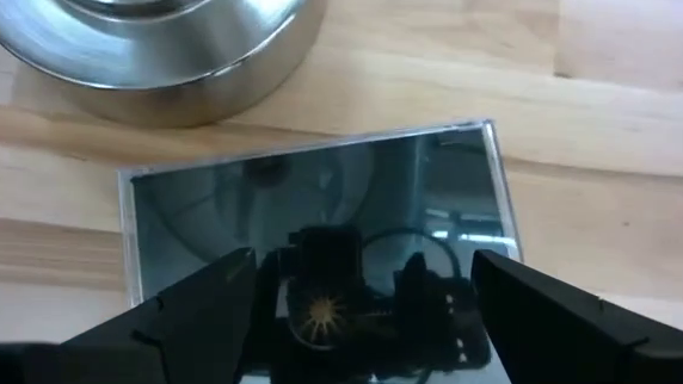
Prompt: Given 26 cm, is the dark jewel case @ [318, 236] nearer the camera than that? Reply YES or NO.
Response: YES

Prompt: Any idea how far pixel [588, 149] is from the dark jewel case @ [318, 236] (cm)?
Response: 12.0

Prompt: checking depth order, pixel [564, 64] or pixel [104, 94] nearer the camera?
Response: pixel [104, 94]

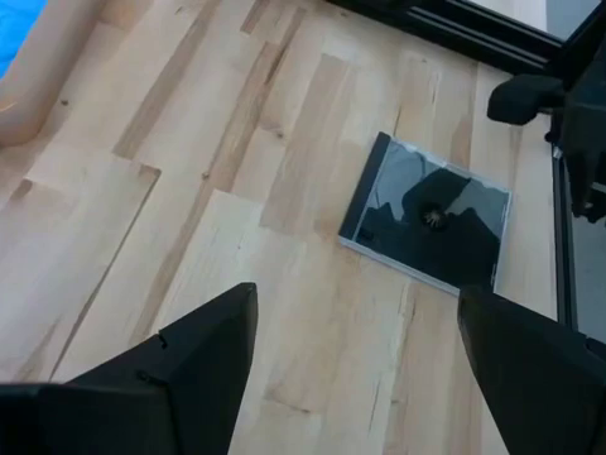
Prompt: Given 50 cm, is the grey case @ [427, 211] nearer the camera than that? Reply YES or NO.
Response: YES

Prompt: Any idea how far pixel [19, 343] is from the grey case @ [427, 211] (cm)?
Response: 32.3

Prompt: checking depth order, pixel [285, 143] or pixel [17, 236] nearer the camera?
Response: pixel [17, 236]

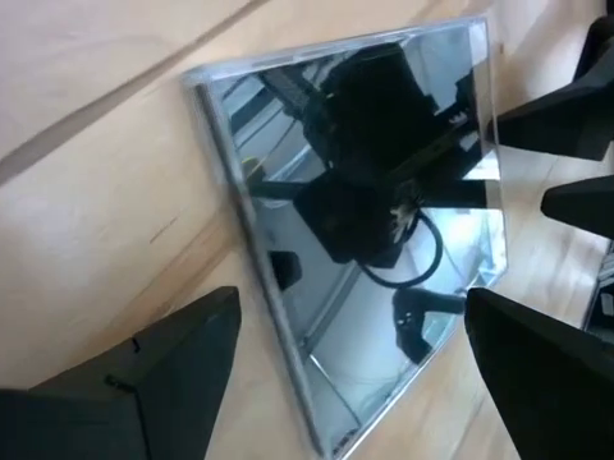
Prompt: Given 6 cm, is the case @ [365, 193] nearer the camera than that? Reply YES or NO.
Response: NO

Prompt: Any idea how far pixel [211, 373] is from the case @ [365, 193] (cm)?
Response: 7.3

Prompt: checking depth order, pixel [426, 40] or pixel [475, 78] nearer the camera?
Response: pixel [426, 40]

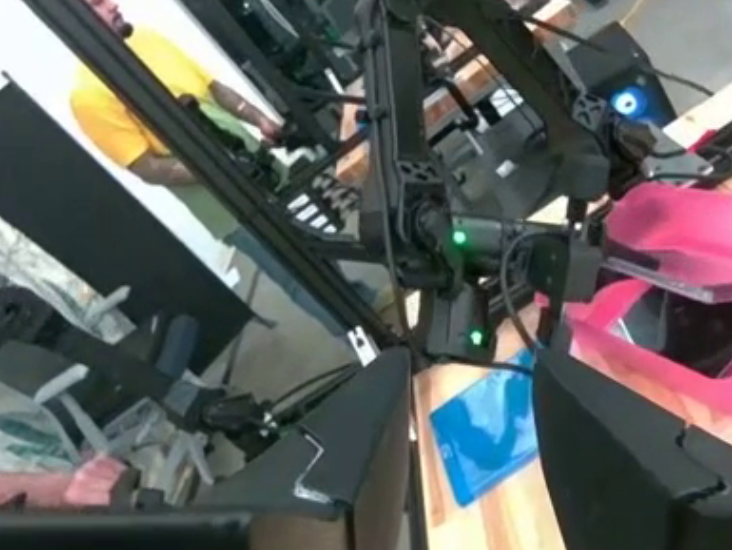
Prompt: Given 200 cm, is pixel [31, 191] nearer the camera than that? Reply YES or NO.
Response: NO

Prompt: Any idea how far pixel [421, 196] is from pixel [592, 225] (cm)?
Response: 16.0

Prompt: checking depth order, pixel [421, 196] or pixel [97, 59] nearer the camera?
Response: pixel [421, 196]

